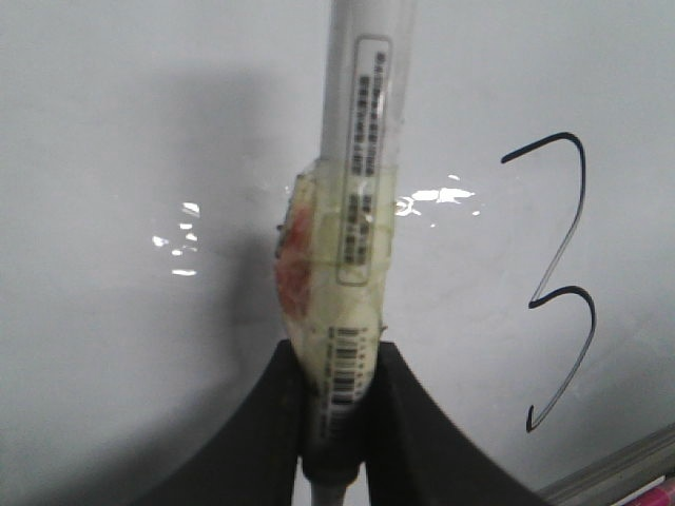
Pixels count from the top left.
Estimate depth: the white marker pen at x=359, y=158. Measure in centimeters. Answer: In this image, the depth of the white marker pen at x=359, y=158 is roughly 8.6 centimeters.
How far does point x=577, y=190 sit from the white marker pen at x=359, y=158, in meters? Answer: distance from the white marker pen at x=359, y=158 to point x=577, y=190 is roughly 0.133 meters
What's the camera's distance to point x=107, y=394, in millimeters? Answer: From the viewpoint of this photo, point x=107, y=394 is 124 millimeters away.
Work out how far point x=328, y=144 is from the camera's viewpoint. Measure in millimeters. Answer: The distance between the lens and point x=328, y=144 is 87 millimeters.
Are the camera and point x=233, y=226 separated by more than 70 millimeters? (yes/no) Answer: yes
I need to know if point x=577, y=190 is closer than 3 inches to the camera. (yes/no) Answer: no
